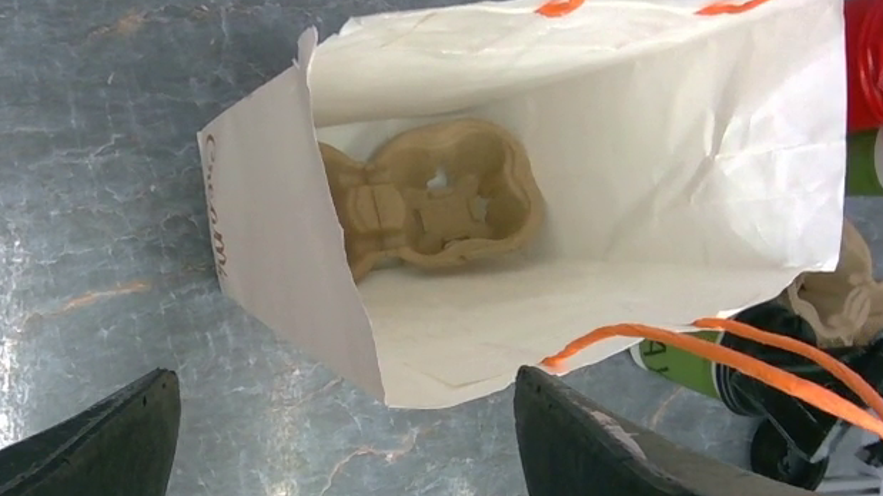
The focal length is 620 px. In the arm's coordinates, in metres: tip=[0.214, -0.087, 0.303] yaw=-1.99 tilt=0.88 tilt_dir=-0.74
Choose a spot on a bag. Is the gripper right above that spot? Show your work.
Bag: pixel (672, 107)
Where the gripper would land: (193, 309)
Offset right in the picture ~ 0.209 m
Offset up in the picture ~ 0.108 m
Picture right, in the arm's axes = (cos(yaw), sin(yaw)) = (cos(-1.99), sin(-1.99)) = (-0.407, -0.913)
Picture up, in the arm's axes = (-sin(yaw), cos(yaw)) = (0.913, -0.407)
Move = offset right * picture right + offset up * picture up = 0.209 * (-0.407, -0.913) + 0.108 * (0.913, -0.407) = (0.014, -0.235) m
New position = tip + move = (0.214, -0.087) + (0.014, -0.235) = (0.228, -0.322) m
Distance to move = sqrt(0.014**2 + (-0.235)**2) = 0.235 m
Lined up (within 0.02 m)? 0.235 >= 0.02, so no
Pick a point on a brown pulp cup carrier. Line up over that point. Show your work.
Brown pulp cup carrier: pixel (441, 203)
Where the gripper would land: (193, 309)
Offset right in the picture ~ 0.174 m
Offset up in the picture ~ 0.076 m
Picture right, in the arm's axes = (cos(yaw), sin(yaw)) = (cos(-1.99), sin(-1.99)) = (-0.407, -0.913)
Picture up, in the arm's axes = (-sin(yaw), cos(yaw)) = (0.913, -0.407)
Move = offset right * picture right + offset up * picture up = 0.174 * (-0.407, -0.913) + 0.076 * (0.913, -0.407) = (-0.001, -0.190) m
New position = tip + move = (0.214, -0.087) + (-0.001, -0.190) = (0.213, -0.277) m
Distance to move = sqrt((-0.001)**2 + (-0.190)**2) = 0.190 m
Lined up before moving (within 0.02 m)? 0.190 >= 0.02, so no
